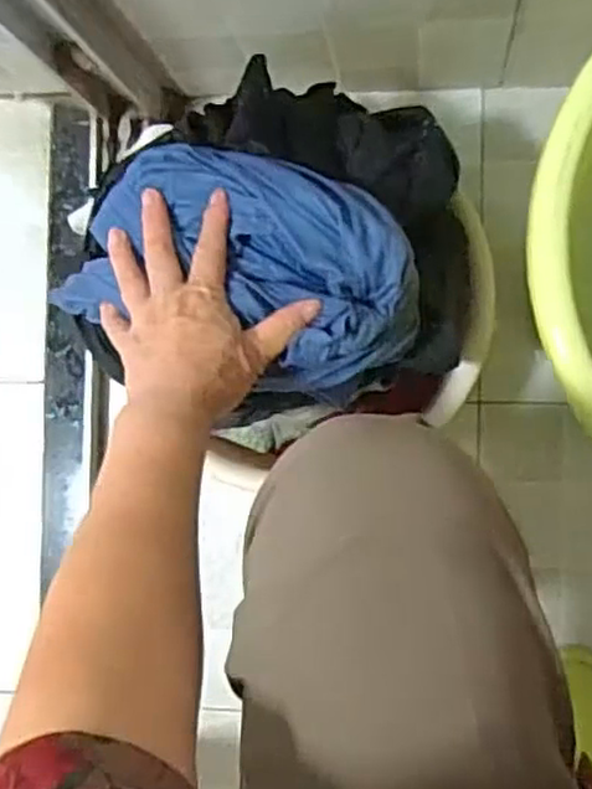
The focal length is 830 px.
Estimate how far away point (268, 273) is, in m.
0.53
